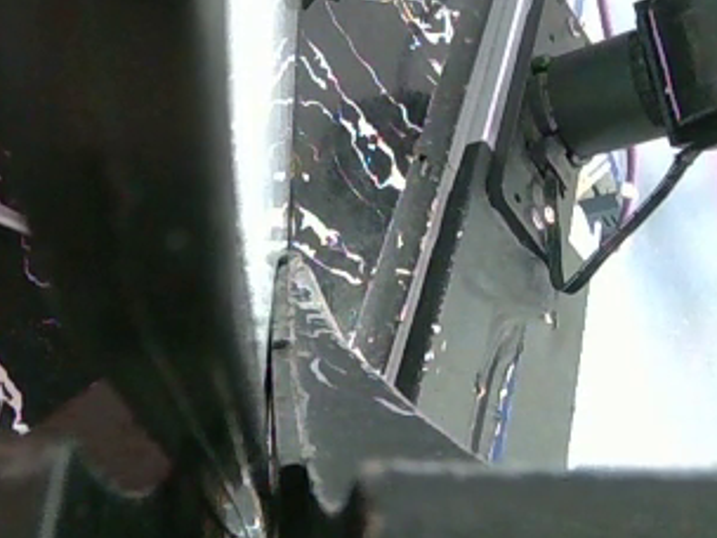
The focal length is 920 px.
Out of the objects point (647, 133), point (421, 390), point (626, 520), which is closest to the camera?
point (626, 520)

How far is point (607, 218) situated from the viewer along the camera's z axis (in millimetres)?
594

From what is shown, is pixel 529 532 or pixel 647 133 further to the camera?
pixel 647 133

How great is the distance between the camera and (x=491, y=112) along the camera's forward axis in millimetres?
505

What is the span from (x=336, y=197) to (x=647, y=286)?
1.046 ft

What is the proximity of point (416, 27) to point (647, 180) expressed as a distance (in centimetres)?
26.6

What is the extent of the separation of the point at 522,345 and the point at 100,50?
44.8 cm

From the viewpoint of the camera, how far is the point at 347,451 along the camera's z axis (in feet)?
0.272

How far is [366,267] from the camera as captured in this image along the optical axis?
393 mm

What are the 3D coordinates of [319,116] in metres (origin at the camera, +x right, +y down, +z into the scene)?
(-0.017, -0.065, 0.387)

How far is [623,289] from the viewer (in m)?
0.600

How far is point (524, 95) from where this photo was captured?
1.730 ft

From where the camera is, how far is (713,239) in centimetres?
76.9

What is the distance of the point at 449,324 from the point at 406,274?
2.9cm

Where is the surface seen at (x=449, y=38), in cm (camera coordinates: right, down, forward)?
(4.9, -12.4, 49.5)

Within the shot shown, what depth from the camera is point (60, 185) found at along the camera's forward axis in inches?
1.82

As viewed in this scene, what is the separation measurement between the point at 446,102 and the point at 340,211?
0.126 metres

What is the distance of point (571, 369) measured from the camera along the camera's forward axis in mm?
513

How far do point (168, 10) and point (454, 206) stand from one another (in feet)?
1.403

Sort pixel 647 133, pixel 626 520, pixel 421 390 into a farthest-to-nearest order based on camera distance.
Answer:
pixel 647 133, pixel 421 390, pixel 626 520

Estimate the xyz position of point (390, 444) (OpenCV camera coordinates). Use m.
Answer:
(0.003, 0.016, 0.087)

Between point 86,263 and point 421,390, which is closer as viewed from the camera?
point 86,263
